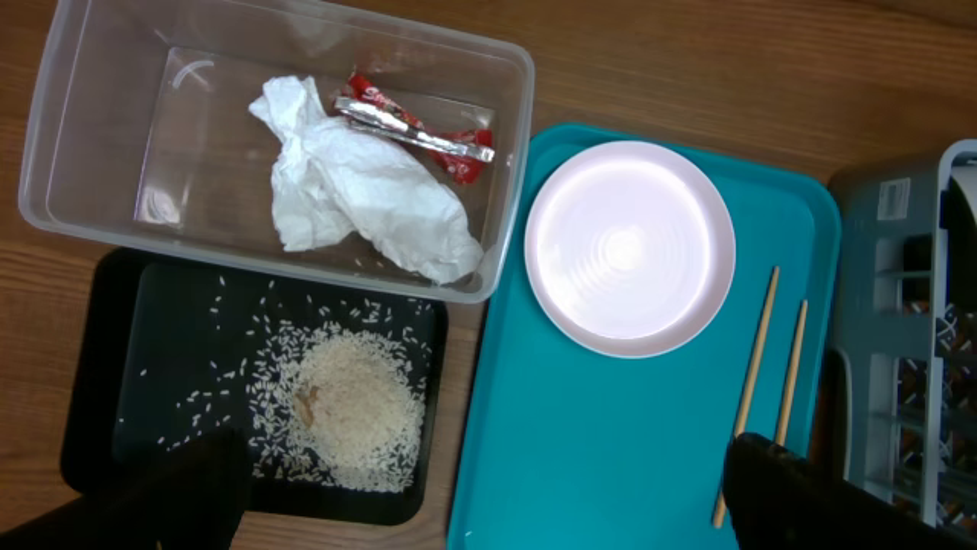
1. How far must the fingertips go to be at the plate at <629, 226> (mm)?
Around 379 mm
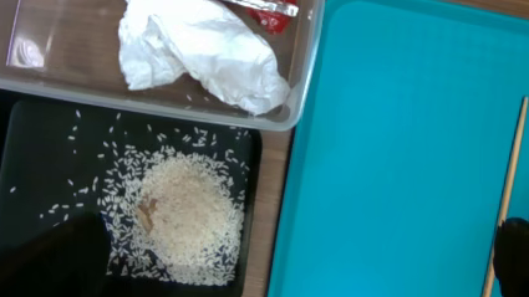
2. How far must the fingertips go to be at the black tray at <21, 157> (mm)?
Around 423 mm
